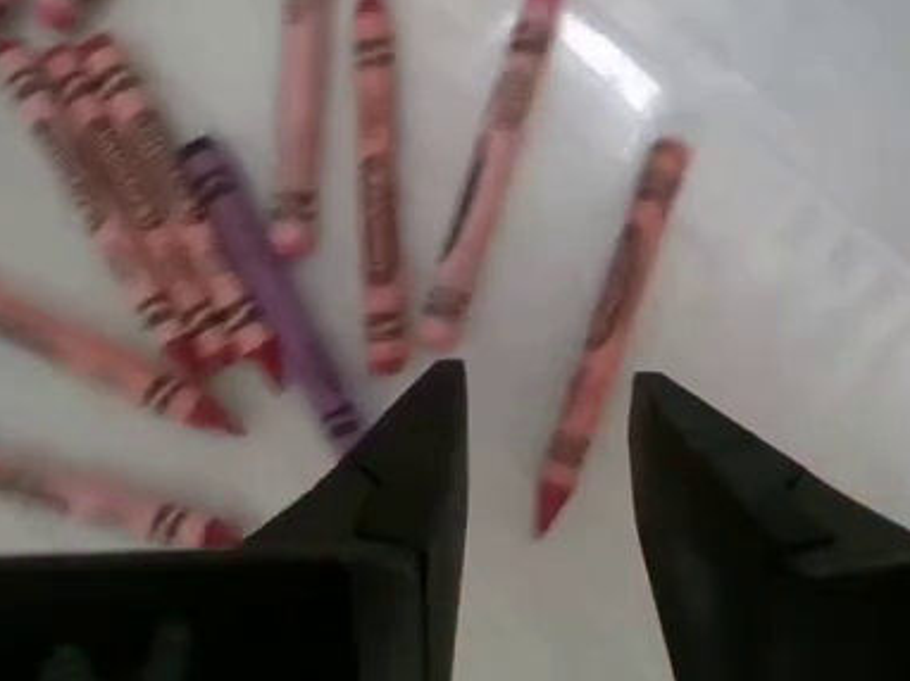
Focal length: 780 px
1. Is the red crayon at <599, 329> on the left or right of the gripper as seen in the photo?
right
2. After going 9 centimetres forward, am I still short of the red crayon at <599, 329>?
no
